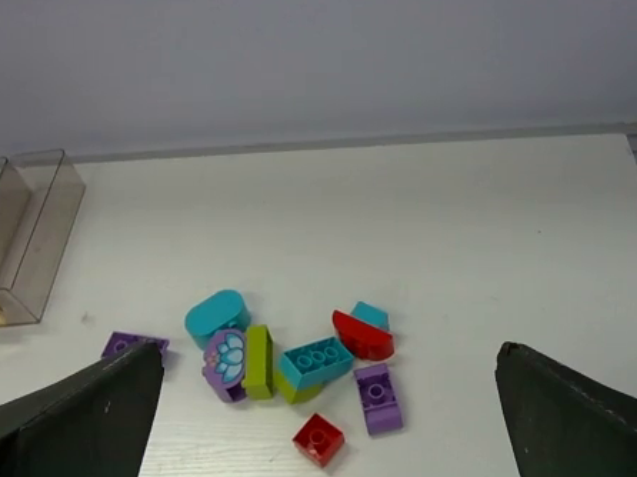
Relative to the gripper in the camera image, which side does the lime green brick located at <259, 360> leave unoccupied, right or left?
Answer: right
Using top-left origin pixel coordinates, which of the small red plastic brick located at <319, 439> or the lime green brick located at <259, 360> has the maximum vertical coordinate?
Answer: the small red plastic brick
